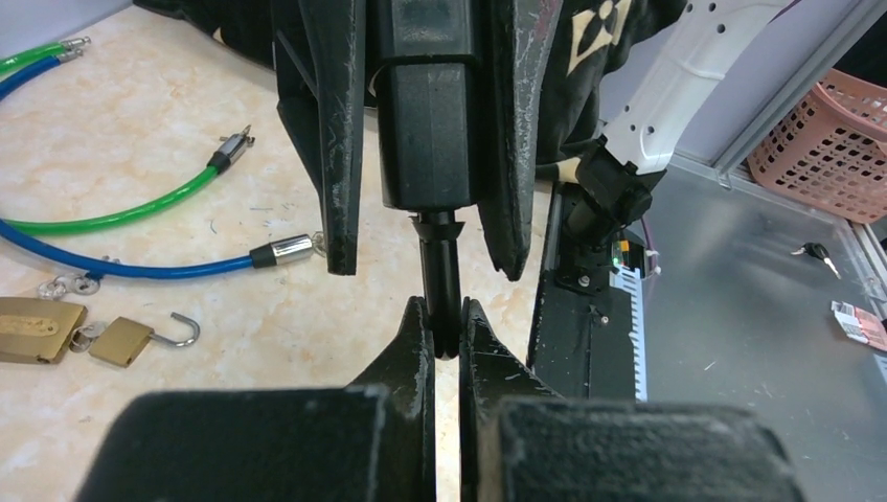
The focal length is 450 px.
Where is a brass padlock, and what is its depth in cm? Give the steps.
Location: (38, 321)
Edges: (40, 363), (43, 299)
Size in pixels = √((43 − 40)² + (363 − 299)²) = 64 px
Actual size ≈ 5.4 cm
Depth = focal length × actual size ÷ size in pixels = 450 × 5.4 ÷ 64 = 38.0 cm
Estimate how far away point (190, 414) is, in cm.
3.4
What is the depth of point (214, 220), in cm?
48.8
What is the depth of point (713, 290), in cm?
60.9
